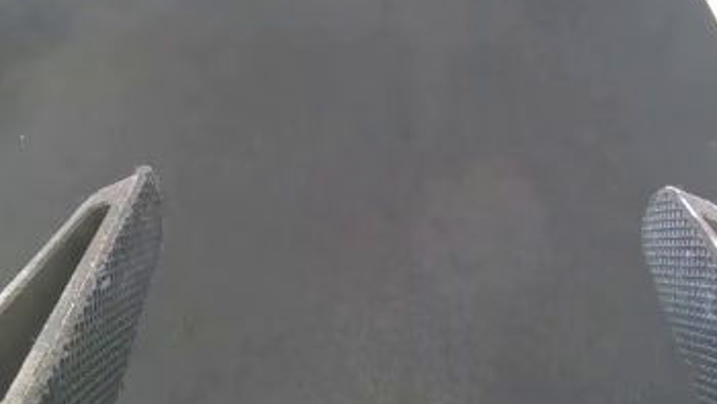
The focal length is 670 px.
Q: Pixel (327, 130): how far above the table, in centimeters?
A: 0.0 cm
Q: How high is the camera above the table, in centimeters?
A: 28.9 cm
